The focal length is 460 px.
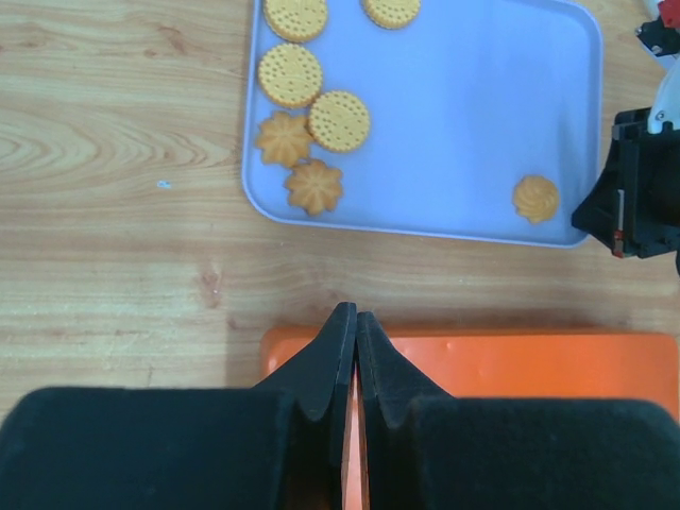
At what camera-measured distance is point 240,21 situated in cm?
34.8

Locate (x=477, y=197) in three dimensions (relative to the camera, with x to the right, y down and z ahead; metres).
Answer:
(0.117, -0.049, 0.385)

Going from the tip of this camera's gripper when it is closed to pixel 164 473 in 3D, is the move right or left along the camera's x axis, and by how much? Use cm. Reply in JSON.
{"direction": "left", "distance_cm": 1.6}

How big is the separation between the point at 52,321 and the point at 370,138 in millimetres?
262

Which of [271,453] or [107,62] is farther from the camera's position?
[107,62]

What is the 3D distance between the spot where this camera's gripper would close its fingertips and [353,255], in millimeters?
212

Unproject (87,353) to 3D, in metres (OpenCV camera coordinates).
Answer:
(-0.171, 0.067, 0.315)

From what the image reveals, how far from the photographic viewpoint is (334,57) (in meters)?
0.361

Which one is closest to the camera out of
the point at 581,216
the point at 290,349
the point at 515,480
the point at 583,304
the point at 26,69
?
the point at 515,480

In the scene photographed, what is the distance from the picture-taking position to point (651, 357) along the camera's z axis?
0.337 m

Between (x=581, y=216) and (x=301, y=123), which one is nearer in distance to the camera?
(x=301, y=123)

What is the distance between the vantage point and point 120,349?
1.050ft

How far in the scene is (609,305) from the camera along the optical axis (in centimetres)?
41.2

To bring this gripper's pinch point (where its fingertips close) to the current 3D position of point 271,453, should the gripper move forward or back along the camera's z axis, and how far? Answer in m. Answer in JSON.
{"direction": "back", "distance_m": 0.117}

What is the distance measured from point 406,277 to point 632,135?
18.4 cm

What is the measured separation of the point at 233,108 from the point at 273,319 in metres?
0.159

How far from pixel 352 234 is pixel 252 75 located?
5.50 inches

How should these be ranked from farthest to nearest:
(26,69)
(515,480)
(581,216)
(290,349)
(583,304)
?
(583,304)
(581,216)
(26,69)
(290,349)
(515,480)

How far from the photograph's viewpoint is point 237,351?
1.106 ft

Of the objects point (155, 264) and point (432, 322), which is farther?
point (432, 322)

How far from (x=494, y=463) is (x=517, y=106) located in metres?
0.421

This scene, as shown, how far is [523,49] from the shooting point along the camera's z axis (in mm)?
401

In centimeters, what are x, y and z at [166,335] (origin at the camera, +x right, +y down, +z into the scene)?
(-12.2, 5.7, 32.7)

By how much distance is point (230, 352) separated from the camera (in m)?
0.336

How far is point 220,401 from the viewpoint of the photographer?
34 millimetres

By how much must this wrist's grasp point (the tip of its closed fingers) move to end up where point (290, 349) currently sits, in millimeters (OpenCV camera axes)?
(-34, 37, 129)

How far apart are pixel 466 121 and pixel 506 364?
20.3 cm
